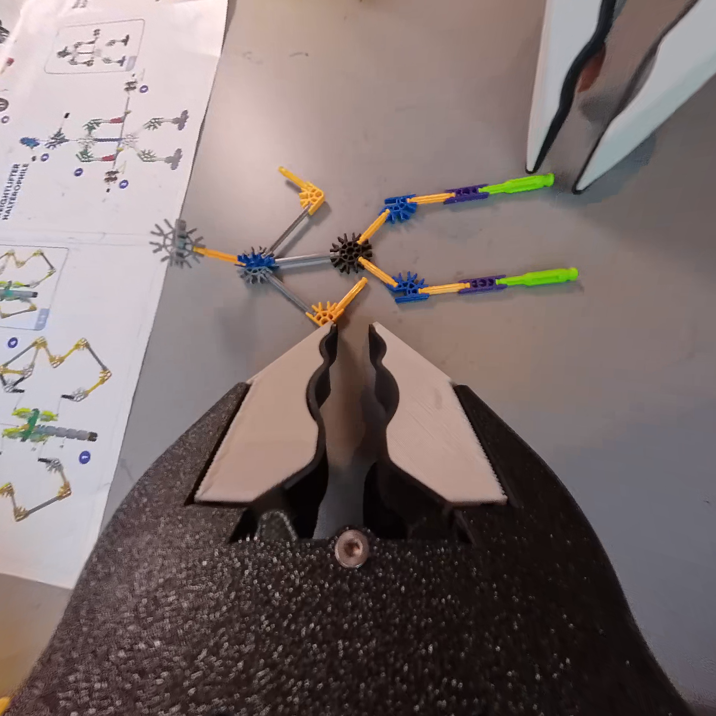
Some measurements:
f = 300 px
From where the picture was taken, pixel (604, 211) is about 6 in away.
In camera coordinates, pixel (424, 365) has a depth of 4 in.
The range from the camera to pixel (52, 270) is 7 in.
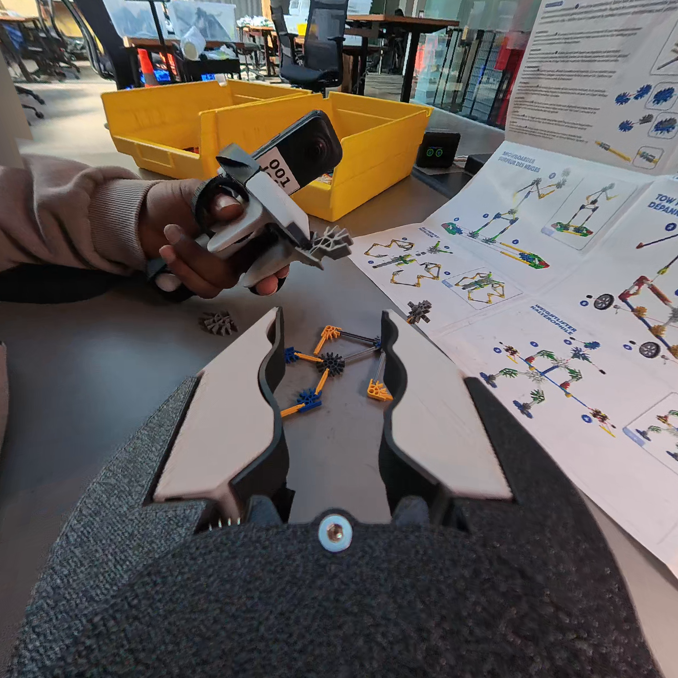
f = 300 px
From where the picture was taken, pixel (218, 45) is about 80 in away.
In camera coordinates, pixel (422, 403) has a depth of 3 in.
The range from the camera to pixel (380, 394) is 8 in.
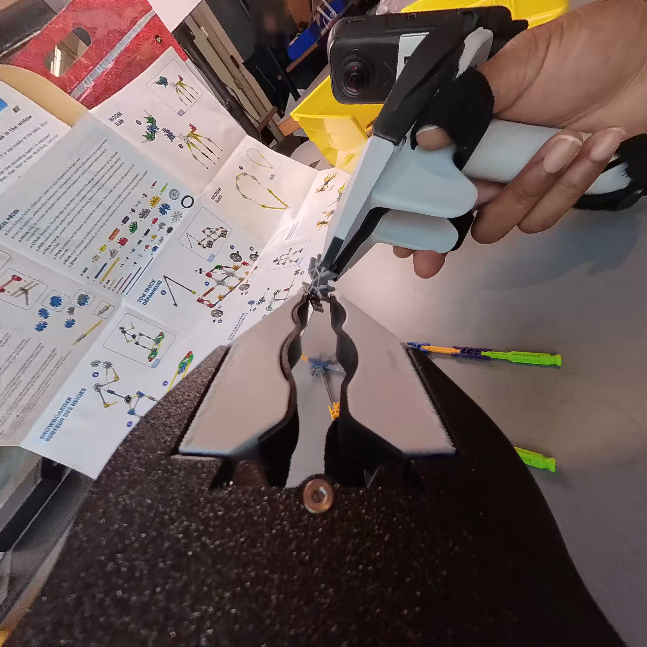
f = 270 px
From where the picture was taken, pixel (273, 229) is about 18 in away.
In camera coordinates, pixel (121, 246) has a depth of 14 in.
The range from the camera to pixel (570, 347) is 6 in.
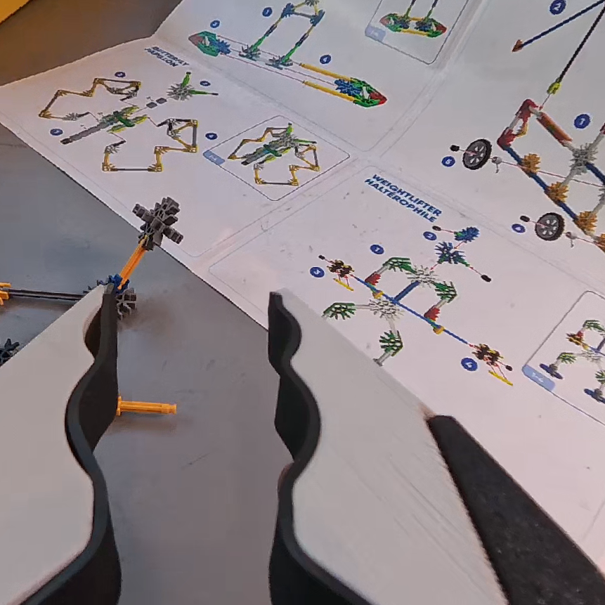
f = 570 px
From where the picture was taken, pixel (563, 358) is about 11 in away.
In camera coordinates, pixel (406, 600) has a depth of 3 in.
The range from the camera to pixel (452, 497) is 3 in.
